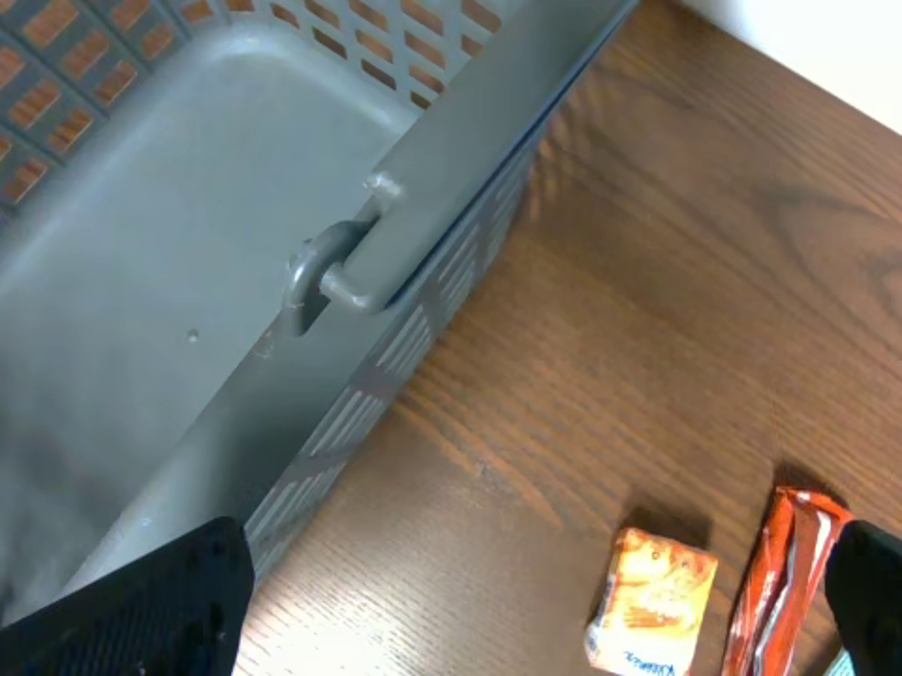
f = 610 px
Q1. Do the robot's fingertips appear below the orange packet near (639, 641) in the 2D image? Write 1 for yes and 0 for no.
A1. 0.

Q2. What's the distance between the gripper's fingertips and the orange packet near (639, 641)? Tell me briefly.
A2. 26.4 centimeters.

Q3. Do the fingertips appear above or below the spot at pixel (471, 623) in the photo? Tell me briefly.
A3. The fingertips appear above the spot at pixel (471, 623) in the photo.

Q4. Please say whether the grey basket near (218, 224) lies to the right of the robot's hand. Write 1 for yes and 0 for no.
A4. 0

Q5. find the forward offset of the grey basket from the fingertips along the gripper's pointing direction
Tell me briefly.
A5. Something like 25.7 centimeters.

